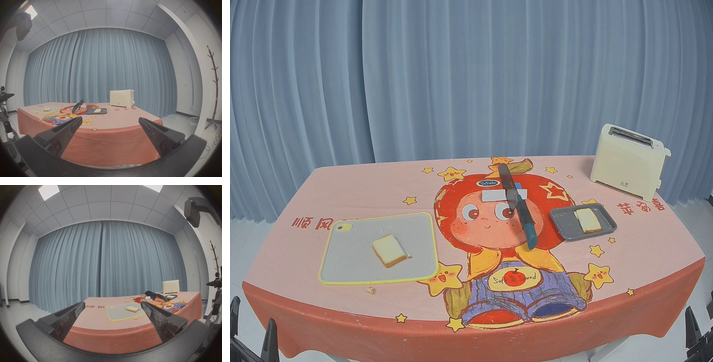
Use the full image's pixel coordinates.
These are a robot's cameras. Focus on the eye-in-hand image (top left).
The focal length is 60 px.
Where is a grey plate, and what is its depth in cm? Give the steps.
Location: (89, 112)
Edges: (84, 111), (107, 111)
Size in pixels = 107 - 84 = 23 px
Actual size ≈ 16.0 cm
Distance = focal length × actual size / size in pixels = 60 × 16.0 / 23 = 41.7 cm
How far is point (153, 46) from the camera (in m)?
1.416
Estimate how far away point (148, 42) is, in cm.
141.9
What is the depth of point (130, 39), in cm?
139.3
